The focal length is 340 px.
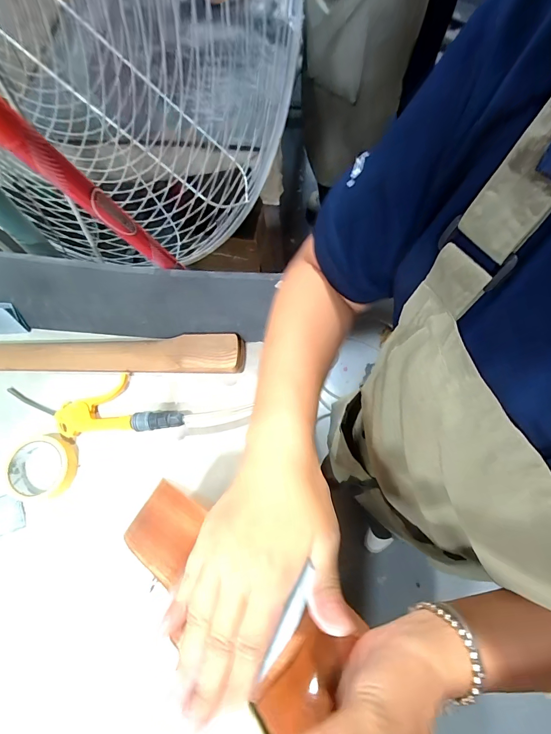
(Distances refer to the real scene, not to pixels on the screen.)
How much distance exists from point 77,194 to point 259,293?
0.737 feet

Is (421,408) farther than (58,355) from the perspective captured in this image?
No

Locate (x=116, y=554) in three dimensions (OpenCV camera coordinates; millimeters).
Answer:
(-227, 277, 463)

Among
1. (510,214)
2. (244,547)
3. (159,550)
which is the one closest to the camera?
(510,214)

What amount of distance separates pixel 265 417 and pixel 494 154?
0.177 metres

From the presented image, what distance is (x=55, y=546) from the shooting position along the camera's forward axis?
468 millimetres

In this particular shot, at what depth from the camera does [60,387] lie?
55.5 cm

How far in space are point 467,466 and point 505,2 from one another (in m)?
0.202

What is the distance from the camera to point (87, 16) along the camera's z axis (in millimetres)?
440

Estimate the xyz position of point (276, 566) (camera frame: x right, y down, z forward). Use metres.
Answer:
(0.001, 0.113, 0.173)

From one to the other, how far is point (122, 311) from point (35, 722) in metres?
0.552

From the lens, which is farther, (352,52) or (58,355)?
(352,52)

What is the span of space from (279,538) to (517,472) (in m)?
0.129

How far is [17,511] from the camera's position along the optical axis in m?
0.484

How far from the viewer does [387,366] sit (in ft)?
0.803

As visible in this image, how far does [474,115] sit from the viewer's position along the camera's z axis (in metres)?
0.169

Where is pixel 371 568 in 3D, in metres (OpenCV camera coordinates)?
(0.330, 0.700, 1.051)

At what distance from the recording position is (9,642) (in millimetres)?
416

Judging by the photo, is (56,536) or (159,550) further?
(56,536)

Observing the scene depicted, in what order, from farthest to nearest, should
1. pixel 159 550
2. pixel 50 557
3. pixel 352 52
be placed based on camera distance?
pixel 352 52
pixel 50 557
pixel 159 550

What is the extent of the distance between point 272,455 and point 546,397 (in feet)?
0.479

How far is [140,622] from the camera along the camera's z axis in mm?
423

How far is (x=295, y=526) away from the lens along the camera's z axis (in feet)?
0.613
